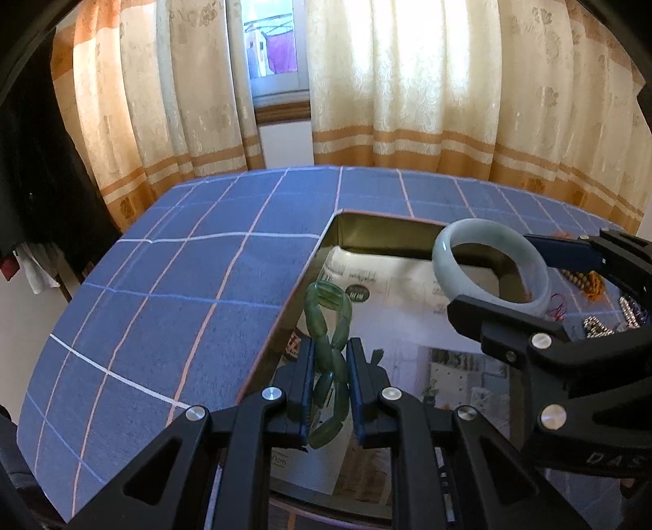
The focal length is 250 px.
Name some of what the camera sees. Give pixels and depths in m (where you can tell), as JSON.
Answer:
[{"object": "unfilled tin", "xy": [383, 230], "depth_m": 0.202}, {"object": "green bead bracelet", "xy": [328, 322]}]

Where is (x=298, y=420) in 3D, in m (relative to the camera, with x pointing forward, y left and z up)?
(0.070, 0.009, -0.043)

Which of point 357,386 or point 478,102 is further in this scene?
point 478,102

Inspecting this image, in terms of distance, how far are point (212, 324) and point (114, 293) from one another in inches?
6.20

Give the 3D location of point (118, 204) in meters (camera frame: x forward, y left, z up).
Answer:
(0.661, 0.788, 0.288)

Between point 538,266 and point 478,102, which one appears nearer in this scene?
point 538,266

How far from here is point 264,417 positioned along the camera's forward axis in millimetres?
67

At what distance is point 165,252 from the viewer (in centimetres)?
25.2

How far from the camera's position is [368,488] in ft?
0.318

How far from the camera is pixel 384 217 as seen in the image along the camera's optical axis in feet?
0.629

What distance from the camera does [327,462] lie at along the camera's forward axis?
0.357 ft

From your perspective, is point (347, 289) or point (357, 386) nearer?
point (357, 386)

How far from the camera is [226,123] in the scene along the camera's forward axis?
1.748ft

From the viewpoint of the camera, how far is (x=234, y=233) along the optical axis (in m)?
0.263

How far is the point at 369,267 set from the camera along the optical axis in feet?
0.700

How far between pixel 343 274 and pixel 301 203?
13.9 cm

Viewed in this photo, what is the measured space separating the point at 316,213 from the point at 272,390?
23.4 cm

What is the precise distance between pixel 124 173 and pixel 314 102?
2.338ft
